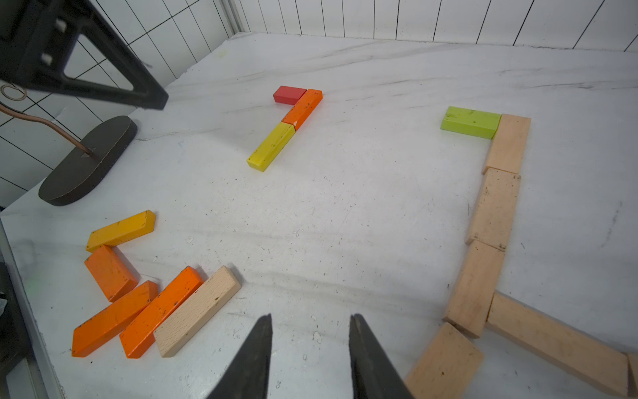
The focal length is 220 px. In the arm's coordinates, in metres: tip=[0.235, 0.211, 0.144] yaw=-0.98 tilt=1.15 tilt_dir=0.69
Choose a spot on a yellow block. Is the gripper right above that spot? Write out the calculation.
Yellow block: at (136, 226)
Where the gripper would land: (340, 359)
Error right in the picture ≈ -0.270 m
Error up in the picture ≈ 0.144 m
Picture right, in the arm's axes = (cos(yaw), sin(yaw)) = (cos(-0.98), sin(-0.98)) = (0.557, -0.830)
Picture up, in the arm's axes = (-sin(yaw), cos(yaw)) = (0.830, 0.557)
Move = error right * picture right + error up * picture up = -0.270 * (0.557, -0.830) + 0.144 * (0.830, 0.557) = (-0.031, 0.304) m
Target = tip + move = (0.235, 0.211) + (-0.031, 0.304) = (0.204, 0.515) m
Distance to move = sqrt((-0.031)^2 + 0.304^2) = 0.306 m
Lined up (within 0.02 m)? 0.306 >= 0.02, so no
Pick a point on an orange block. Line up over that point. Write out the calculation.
Orange block: at (138, 338)
Where the gripper would land: (340, 359)
Error right in the picture ≈ -0.201 m
Error up in the picture ≈ 0.017 m
Picture right, in the arm's axes = (cos(yaw), sin(yaw)) = (cos(-0.98), sin(-0.98)) = (0.557, -0.830)
Picture up, in the arm's axes = (-sin(yaw), cos(yaw)) = (0.830, 0.557)
Move = error right * picture right + error up * picture up = -0.201 * (0.557, -0.830) + 0.017 * (0.830, 0.557) = (-0.098, 0.176) m
Target = tip + move = (0.235, 0.211) + (-0.098, 0.176) = (0.137, 0.387) m
Distance to move = sqrt((-0.098)^2 + 0.176^2) = 0.201 m
Lined up to begin with (within 0.02 m)? 0.201 >= 0.02, so no
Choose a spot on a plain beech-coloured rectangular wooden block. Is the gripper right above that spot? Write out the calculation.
Plain beech-coloured rectangular wooden block: at (515, 320)
Where the gripper would land: (340, 359)
Error right in the picture ≈ 0.137 m
Error up in the picture ≈ 0.020 m
Picture right, in the arm's axes = (cos(yaw), sin(yaw)) = (cos(-0.98), sin(-0.98)) = (0.557, -0.830)
Picture up, in the arm's axes = (-sin(yaw), cos(yaw)) = (0.830, 0.557)
Move = error right * picture right + error up * picture up = 0.137 * (0.557, -0.830) + 0.020 * (0.830, 0.557) = (0.093, -0.103) m
Target = tip + move = (0.235, 0.211) + (0.093, -0.103) = (0.328, 0.108) m
Distance to move = sqrt(0.093^2 + (-0.103)^2) = 0.139 m
Lined up (within 0.02 m)? 0.139 >= 0.02, so no
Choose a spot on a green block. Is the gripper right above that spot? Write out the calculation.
Green block: at (464, 121)
Where the gripper would land: (340, 359)
Error right in the picture ≈ 0.179 m
Error up in the picture ≈ 0.235 m
Picture right, in the arm's axes = (cos(yaw), sin(yaw)) = (cos(-0.98), sin(-0.98)) = (0.557, -0.830)
Picture up, in the arm's axes = (-sin(yaw), cos(yaw)) = (0.830, 0.557)
Move = error right * picture right + error up * picture up = 0.179 * (0.557, -0.830) + 0.235 * (0.830, 0.557) = (0.295, -0.018) m
Target = tip + move = (0.235, 0.211) + (0.295, -0.018) = (0.530, 0.193) m
Distance to move = sqrt(0.295^2 + (-0.018)^2) = 0.296 m
Lined up (within 0.02 m)? 0.296 >= 0.02, so no
